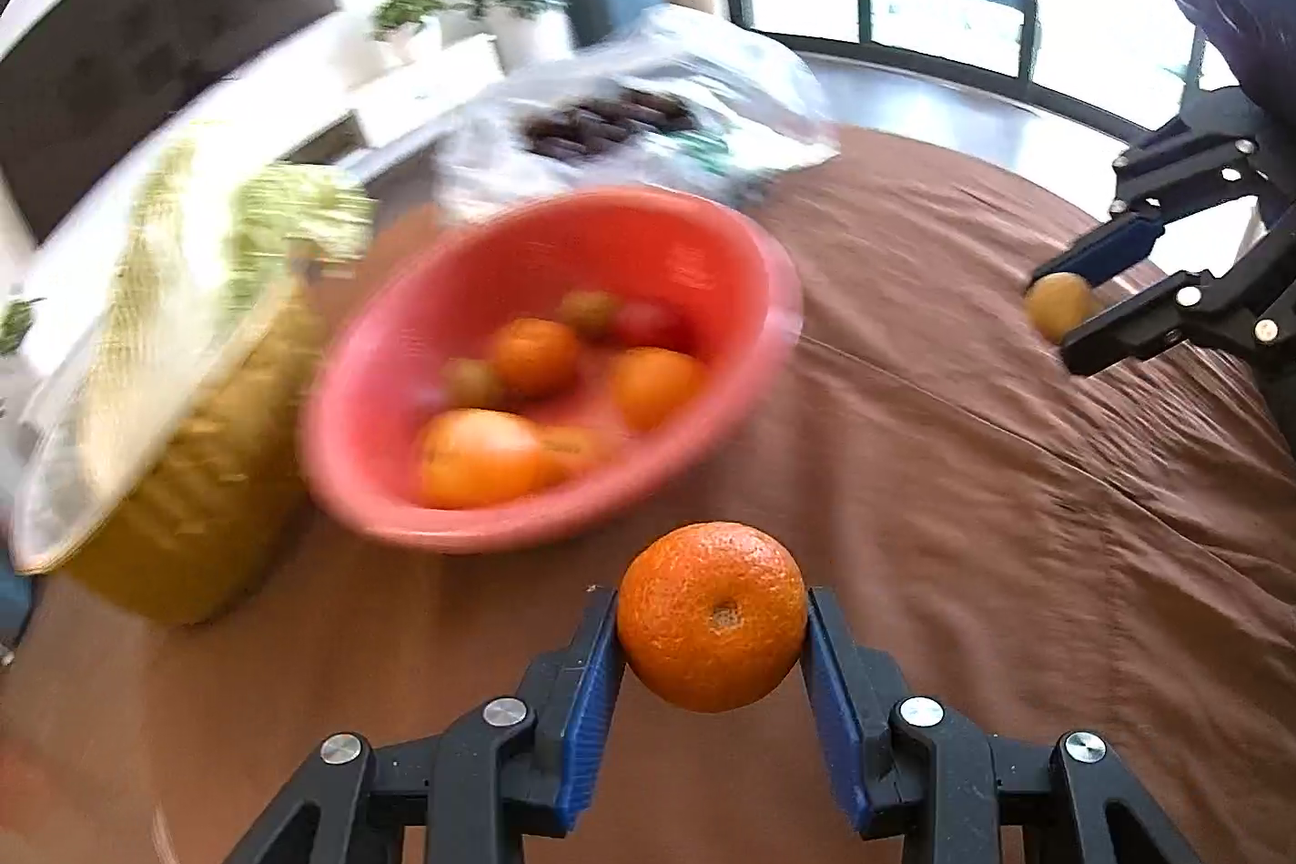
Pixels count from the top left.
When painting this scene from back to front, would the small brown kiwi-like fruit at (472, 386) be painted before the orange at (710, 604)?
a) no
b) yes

b

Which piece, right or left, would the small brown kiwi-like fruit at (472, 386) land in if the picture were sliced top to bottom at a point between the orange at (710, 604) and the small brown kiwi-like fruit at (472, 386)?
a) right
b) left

b

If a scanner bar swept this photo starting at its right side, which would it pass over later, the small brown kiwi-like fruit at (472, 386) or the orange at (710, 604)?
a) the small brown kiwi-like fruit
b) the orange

a

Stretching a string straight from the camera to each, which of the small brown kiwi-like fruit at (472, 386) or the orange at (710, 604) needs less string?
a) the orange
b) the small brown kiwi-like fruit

a

